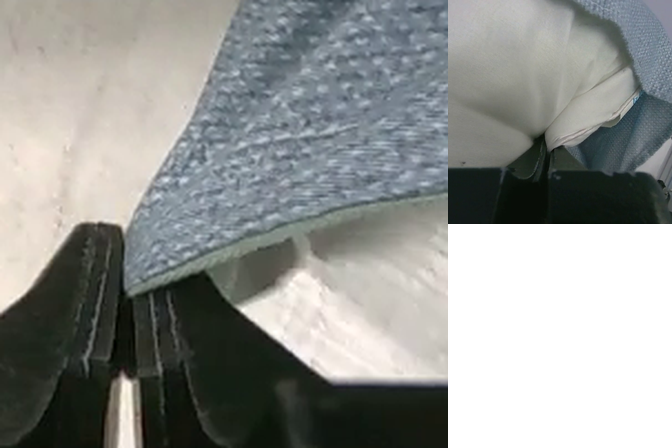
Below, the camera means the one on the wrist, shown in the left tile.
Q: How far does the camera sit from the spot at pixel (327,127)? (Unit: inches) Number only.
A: 5.4
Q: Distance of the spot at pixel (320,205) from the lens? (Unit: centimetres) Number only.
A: 12.8
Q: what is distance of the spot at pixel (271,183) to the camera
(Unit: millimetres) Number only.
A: 130
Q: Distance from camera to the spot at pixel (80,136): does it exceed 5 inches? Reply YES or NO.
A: YES
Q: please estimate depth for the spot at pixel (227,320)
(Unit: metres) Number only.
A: 0.099
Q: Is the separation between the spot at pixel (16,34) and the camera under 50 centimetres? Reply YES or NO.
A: YES
